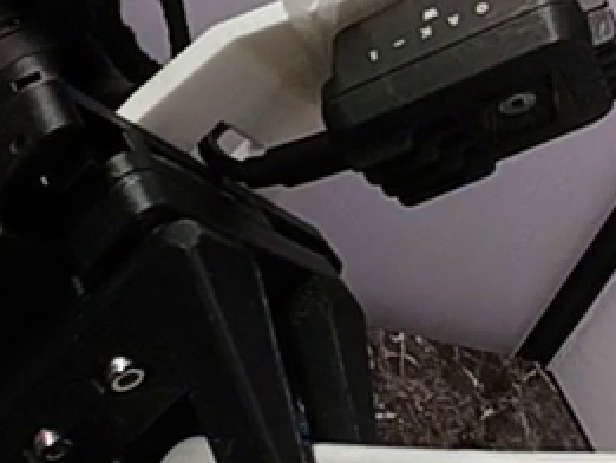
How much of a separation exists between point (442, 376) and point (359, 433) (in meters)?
0.647

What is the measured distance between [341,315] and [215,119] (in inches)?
1.97

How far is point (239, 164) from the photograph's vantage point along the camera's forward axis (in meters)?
0.163

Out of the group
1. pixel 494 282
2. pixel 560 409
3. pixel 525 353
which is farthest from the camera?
pixel 525 353

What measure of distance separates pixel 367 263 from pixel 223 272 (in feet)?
2.295

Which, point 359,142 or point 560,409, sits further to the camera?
point 560,409

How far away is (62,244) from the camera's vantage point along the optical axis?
0.135 metres

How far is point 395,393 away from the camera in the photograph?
2.400 feet

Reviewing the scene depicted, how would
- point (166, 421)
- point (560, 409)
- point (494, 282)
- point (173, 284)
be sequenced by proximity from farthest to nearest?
1. point (494, 282)
2. point (560, 409)
3. point (166, 421)
4. point (173, 284)

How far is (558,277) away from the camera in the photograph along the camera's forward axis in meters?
0.890

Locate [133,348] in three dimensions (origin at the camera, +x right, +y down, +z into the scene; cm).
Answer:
(-2.9, 1.9, 13.1)

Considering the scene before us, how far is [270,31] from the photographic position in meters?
0.147

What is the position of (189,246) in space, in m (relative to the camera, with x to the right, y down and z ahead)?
(-0.019, 0.002, 0.127)

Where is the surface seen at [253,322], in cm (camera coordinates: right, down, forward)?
(-0.9, 1.5, 13.3)

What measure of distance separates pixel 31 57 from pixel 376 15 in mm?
84

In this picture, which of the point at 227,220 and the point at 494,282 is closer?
the point at 227,220

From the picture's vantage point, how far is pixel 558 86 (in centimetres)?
13.4

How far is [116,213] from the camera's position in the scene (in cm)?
13.0

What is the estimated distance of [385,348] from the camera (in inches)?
30.83

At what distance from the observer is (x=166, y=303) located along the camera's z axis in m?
0.128

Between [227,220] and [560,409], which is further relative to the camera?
[560,409]

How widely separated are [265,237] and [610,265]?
2.560 ft

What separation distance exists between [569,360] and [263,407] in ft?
2.732
